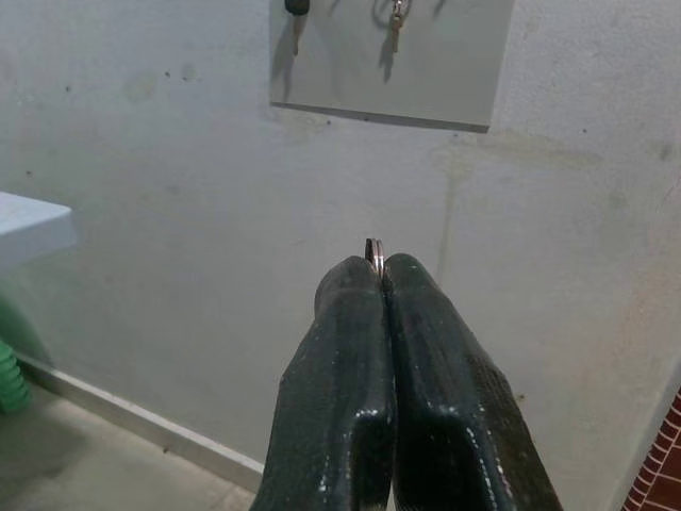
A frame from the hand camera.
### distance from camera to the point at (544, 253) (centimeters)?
52.4 cm

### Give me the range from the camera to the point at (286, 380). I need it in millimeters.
65 mm

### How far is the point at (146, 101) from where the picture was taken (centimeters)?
69.8 cm

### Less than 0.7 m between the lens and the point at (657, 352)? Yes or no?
yes

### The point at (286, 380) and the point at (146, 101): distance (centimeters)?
75.3 cm

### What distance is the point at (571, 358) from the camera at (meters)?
0.557 m

